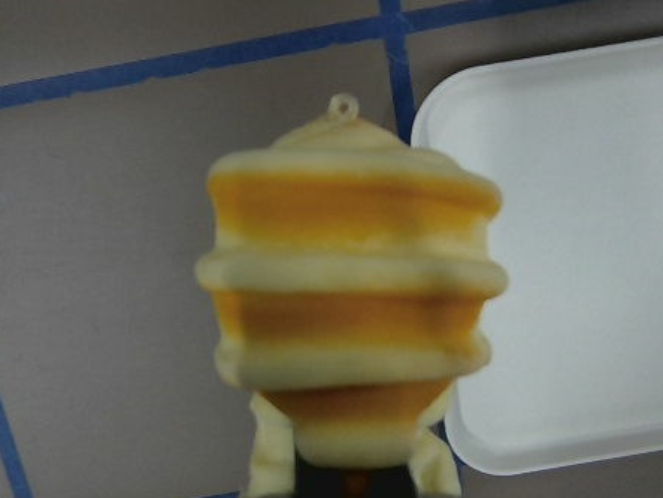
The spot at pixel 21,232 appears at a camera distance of 0.338 m.
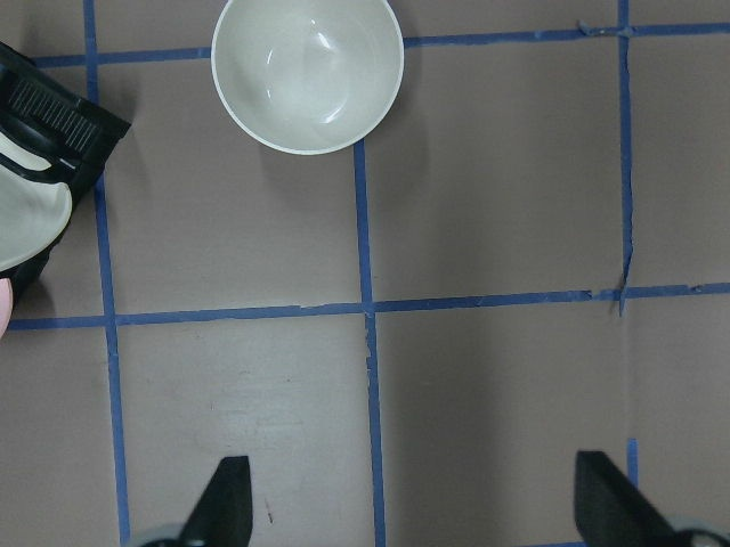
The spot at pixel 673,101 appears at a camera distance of 0.484 m.
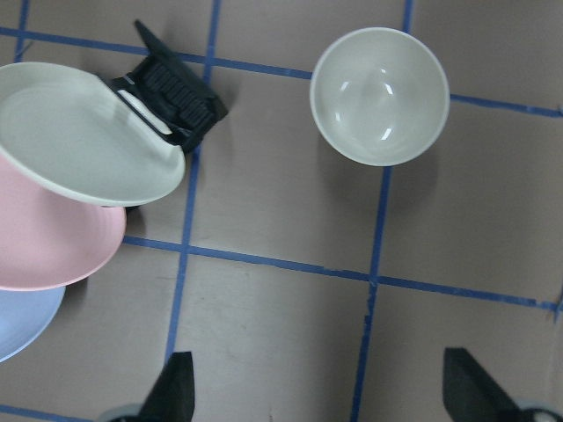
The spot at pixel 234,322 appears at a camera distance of 0.514 m.
